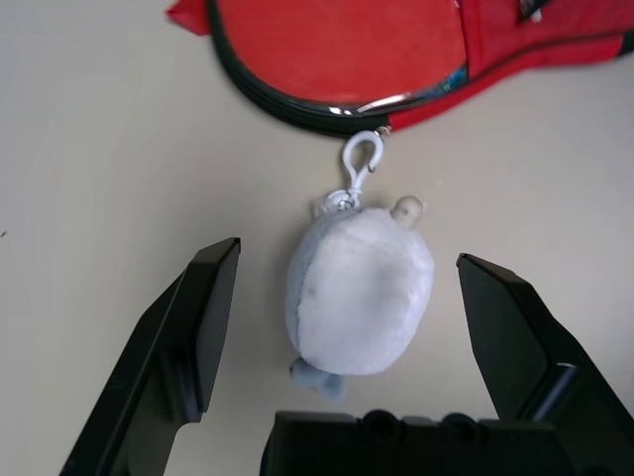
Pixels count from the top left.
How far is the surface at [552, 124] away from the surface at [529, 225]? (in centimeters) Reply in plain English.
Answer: They're about 6.6 centimetres apart.
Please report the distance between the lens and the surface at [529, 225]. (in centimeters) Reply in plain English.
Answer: It's roughly 23.9 centimetres from the lens.
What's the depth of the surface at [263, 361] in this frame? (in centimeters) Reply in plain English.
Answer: Around 23.6 centimetres.
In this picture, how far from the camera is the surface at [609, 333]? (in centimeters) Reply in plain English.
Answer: 23.2 centimetres from the camera.
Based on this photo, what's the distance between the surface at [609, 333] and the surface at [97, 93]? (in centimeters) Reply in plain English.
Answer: The distance is about 35.0 centimetres.
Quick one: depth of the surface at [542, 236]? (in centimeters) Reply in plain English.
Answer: Approximately 23.8 centimetres.
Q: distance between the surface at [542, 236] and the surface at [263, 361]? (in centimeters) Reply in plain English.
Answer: Looks like 18.7 centimetres.
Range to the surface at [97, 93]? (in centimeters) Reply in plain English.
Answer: 25.0 centimetres from the camera.
